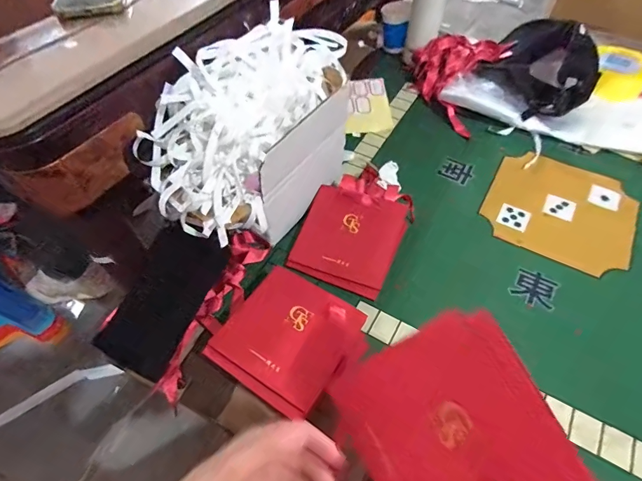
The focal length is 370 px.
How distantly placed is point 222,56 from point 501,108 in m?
0.52

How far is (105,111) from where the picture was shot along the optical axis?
0.39 meters

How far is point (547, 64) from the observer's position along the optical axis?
737mm

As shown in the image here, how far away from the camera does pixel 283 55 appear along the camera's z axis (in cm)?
48.0

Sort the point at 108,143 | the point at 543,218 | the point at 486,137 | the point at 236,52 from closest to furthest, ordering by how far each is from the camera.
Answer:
the point at 108,143
the point at 236,52
the point at 543,218
the point at 486,137

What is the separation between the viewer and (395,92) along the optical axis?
0.78m

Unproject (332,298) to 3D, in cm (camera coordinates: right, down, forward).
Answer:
(1.4, 7.7, 48.2)

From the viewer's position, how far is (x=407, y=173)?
0.66 m

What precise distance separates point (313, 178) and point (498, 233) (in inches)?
11.74

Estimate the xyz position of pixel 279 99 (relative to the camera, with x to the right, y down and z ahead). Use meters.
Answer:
(-0.054, -0.181, 0.485)

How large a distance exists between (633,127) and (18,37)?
3.054 ft

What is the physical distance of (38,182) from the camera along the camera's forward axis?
0.38 m

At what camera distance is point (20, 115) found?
34.2 centimetres

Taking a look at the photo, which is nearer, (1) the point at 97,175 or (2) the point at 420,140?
(1) the point at 97,175

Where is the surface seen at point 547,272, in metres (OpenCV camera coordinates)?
(0.325, 0.048, 0.544)

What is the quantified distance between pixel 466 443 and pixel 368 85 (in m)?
0.71

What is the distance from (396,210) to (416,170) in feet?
0.45

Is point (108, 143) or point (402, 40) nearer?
point (108, 143)

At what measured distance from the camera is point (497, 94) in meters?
0.74

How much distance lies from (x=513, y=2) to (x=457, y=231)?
1999 mm

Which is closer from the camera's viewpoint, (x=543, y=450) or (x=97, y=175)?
(x=543, y=450)

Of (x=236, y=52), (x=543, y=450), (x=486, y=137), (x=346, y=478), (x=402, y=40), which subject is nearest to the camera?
(x=543, y=450)

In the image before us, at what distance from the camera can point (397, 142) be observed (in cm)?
70.4
